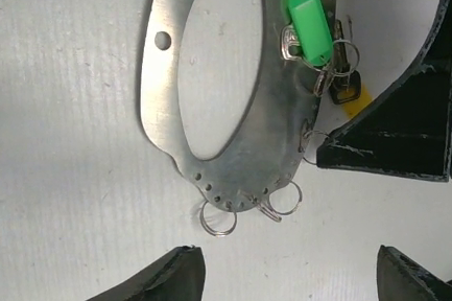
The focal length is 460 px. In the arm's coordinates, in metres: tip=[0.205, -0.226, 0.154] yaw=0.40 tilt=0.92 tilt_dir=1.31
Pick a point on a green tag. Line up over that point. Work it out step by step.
Green tag: at (306, 6)
Going straight down, the gripper lands at: (141, 197)
Error right in the image: about 0.096 m
Error up in the image: about 0.107 m
Image right, in the arm's axes = (cos(yaw), sin(yaw)) = (cos(0.40), sin(0.40)) = (0.921, 0.389)
Image up, in the arm's axes = (-sin(yaw), cos(yaw)) = (-0.389, 0.921)
Move = error right * image right + error up * image up = 0.096 * (0.921, 0.389) + 0.107 * (-0.389, 0.921) = (0.047, 0.136) m
New position = tip + move = (0.205, -0.226) + (0.047, 0.136) = (0.252, -0.090) m
Length of the move = sqrt(0.047^2 + 0.136^2) = 0.144 m
Lined up before the move (within 0.02 m)? 0.144 >= 0.02, so no
